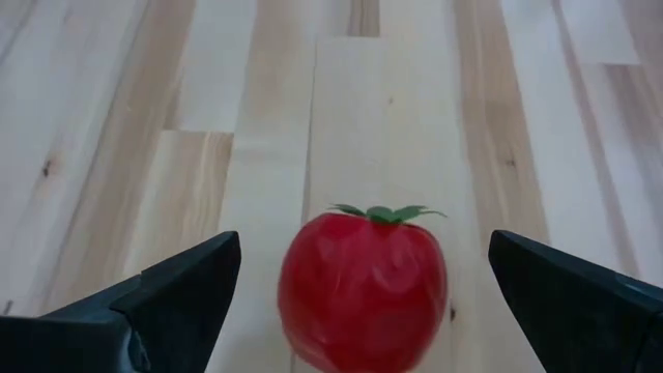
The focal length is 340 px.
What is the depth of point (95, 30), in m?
0.23
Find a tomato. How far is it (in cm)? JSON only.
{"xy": [363, 284], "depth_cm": 10.5}
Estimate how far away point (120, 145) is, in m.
0.20
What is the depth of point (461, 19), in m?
0.24
